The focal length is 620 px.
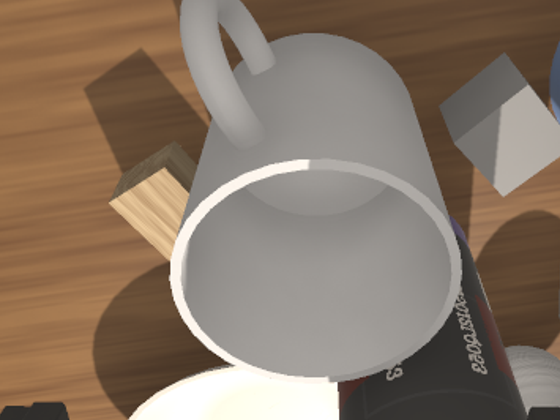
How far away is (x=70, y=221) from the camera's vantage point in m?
0.289

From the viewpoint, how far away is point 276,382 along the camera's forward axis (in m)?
0.338

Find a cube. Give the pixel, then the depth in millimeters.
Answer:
(504, 127), 217 millimeters

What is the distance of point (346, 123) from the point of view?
6.79 inches

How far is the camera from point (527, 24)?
229 millimetres

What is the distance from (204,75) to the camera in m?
0.160

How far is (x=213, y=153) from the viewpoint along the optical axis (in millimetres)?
185

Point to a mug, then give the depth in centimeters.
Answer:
(313, 234), 26.5 centimeters
